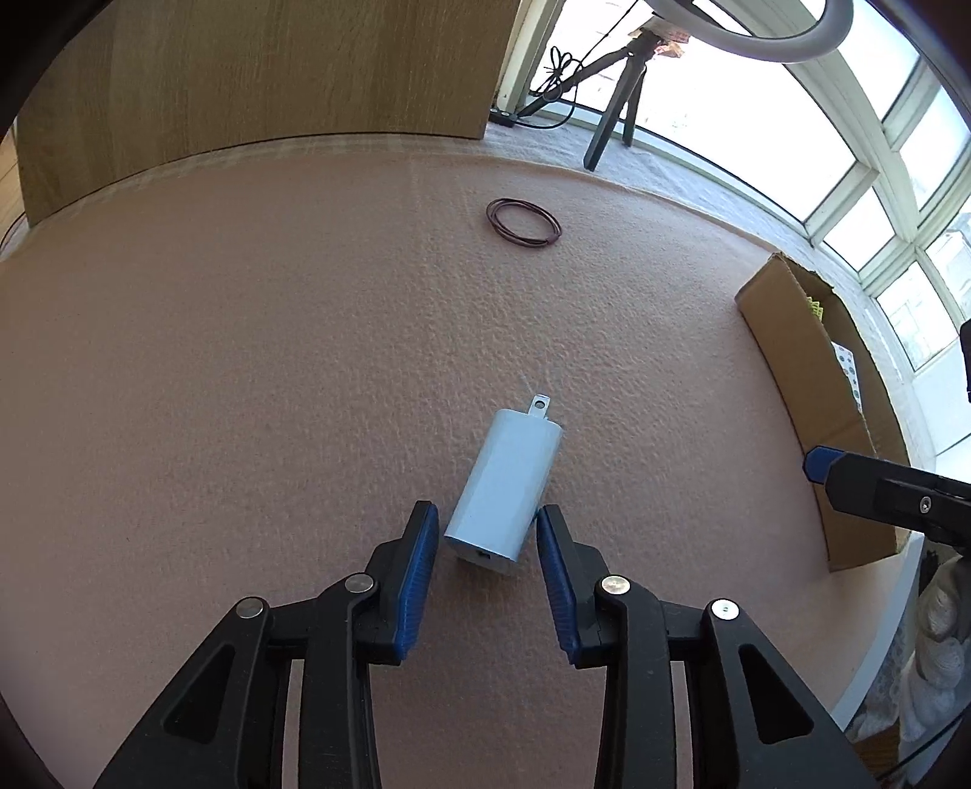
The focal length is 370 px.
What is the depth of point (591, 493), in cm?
15.5
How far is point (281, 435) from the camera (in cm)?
13.2
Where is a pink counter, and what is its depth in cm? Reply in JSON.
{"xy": [243, 365], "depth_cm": 13.9}
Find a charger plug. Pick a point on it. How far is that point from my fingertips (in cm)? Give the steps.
Where the fingertips would meet: at (487, 511), depth ≈ 13.1 cm
Charger plug: at (502, 489), depth ≈ 10.9 cm
Forward = object depth − fingertip depth = 10.9 − 13.1 = -2.2 cm
Right of the fingertips ≈ 0.5 cm
Down from the fingertips ≈ -1.3 cm
Straight-line distance = √(forward² + right² + down²) = √((-2.2)² + 0.5² + (-1.3)²) = 2.6 cm
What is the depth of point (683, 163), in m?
0.463
